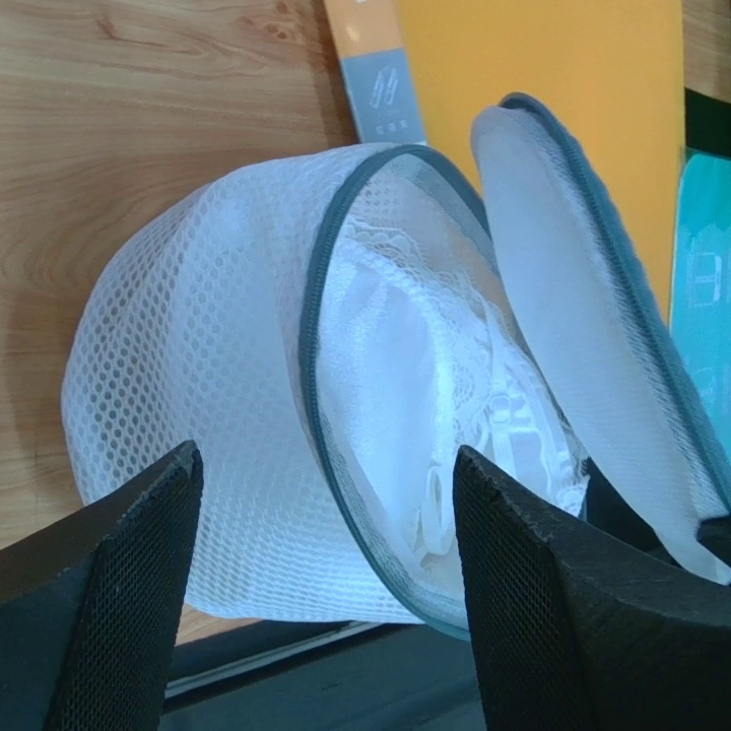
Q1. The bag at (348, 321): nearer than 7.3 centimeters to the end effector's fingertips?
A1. yes

